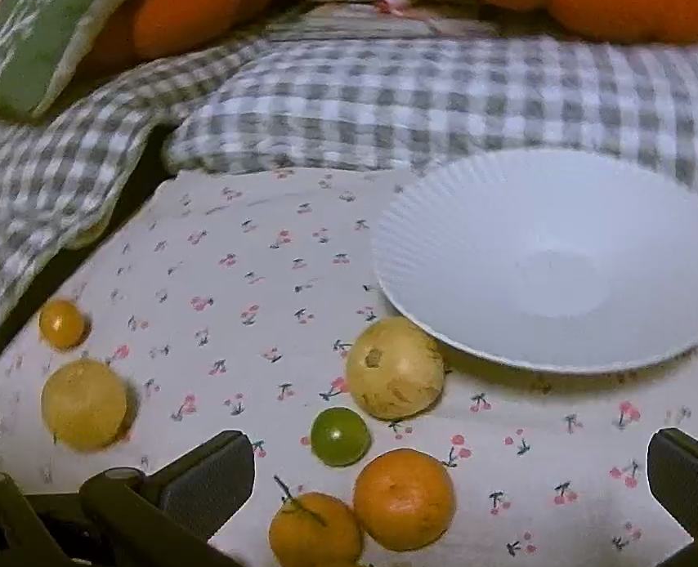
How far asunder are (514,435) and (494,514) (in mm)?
45

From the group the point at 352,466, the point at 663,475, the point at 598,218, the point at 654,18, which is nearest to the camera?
the point at 663,475

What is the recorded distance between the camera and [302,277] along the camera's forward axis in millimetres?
400

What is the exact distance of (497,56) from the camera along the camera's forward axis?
50.2 cm

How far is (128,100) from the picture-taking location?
0.525 m

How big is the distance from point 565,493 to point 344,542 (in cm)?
10.1

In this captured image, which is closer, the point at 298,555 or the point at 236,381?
the point at 298,555

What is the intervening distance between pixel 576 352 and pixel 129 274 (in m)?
0.318

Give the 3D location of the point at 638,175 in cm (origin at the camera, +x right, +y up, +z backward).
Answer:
(19.2, 7.4, -37.1)

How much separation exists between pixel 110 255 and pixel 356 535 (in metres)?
0.321

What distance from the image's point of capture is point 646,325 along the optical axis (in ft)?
0.936

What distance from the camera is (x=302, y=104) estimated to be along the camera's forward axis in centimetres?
49.3

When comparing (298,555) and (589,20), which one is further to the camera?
(589,20)

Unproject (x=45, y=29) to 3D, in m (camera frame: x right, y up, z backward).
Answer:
(-0.307, 0.245, -0.507)

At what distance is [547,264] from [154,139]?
0.367 m

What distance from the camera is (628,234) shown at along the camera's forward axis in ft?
1.168

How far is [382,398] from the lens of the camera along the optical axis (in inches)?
11.09

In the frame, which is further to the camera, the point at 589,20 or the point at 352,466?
the point at 589,20

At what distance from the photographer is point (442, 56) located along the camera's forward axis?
51.0 centimetres

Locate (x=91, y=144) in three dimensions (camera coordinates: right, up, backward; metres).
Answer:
(-0.228, 0.120, -0.491)

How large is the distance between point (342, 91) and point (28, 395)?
0.335 m

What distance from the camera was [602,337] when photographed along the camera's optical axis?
0.292 metres

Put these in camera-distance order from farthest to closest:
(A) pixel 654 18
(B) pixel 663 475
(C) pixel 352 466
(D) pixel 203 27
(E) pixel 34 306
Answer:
1. (D) pixel 203 27
2. (A) pixel 654 18
3. (E) pixel 34 306
4. (C) pixel 352 466
5. (B) pixel 663 475
